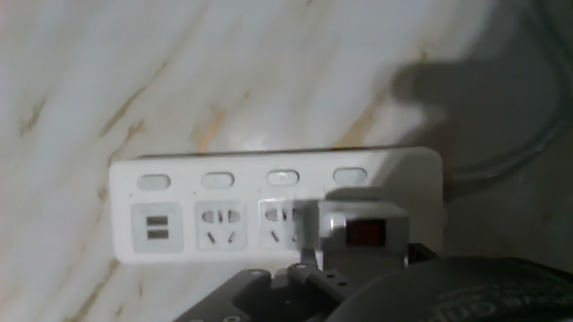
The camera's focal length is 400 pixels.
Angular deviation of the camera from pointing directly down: 7°
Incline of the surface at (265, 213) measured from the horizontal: 2°
